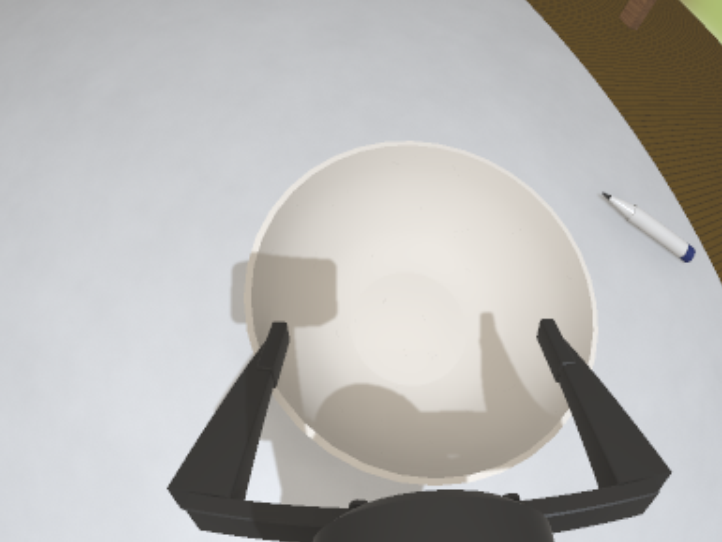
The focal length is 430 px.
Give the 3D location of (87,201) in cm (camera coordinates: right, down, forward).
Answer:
(-18.8, -4.5, 24.9)

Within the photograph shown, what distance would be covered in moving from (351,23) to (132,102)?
0.209m

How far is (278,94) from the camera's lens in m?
0.304

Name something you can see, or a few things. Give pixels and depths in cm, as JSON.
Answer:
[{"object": "bowl", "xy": [419, 310], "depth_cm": 24.2}, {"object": "marker", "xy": [653, 229], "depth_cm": 28.2}]

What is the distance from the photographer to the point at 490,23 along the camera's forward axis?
386mm

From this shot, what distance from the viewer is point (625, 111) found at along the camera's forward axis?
72.76 inches

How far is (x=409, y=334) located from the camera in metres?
0.235

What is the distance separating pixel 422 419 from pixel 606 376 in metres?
0.132

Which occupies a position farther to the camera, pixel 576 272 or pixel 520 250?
pixel 520 250

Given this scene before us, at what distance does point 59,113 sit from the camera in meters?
0.277

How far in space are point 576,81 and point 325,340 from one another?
0.357 meters

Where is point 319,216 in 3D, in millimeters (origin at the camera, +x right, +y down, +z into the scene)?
(-22, -28, 223)

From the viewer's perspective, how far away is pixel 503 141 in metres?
0.311

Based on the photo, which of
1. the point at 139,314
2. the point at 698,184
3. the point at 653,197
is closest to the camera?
the point at 139,314

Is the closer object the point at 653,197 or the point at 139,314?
the point at 139,314

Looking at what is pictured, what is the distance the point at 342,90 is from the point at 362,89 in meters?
0.017

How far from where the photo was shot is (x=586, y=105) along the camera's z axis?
1.148ft

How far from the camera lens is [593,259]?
276 mm
